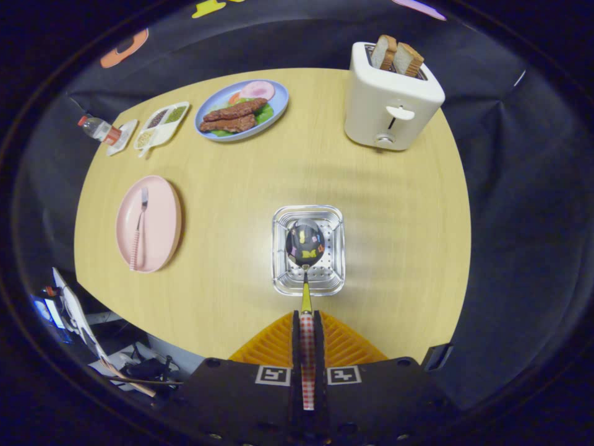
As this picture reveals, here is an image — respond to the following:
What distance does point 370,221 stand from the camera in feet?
0.98

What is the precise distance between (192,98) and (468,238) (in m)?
0.79

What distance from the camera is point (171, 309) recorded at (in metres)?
0.29

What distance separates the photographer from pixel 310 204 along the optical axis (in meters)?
0.32

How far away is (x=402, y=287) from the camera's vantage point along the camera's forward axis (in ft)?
0.89

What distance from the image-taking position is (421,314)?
9.97 inches

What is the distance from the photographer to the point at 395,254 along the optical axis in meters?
0.28

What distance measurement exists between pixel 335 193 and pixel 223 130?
26.3 centimetres

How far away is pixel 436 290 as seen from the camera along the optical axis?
258 millimetres

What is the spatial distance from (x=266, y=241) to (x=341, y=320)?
0.19 m

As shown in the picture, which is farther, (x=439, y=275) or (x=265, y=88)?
(x=265, y=88)

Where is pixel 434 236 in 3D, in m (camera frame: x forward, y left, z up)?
(0.278, -0.230, -0.024)

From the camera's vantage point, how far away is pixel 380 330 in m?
0.26

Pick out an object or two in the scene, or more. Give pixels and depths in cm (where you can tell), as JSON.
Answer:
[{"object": "fork", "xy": [137, 235]}, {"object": "spoon", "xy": [305, 248]}, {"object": "pink plate", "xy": [162, 204], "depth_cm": 33.7}, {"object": "wire cutlery holder", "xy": [309, 214]}]

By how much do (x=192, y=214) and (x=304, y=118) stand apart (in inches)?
11.80

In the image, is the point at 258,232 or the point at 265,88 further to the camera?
the point at 265,88

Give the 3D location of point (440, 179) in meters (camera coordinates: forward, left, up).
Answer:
(0.293, -0.266, 0.096)

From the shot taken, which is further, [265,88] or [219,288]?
[265,88]
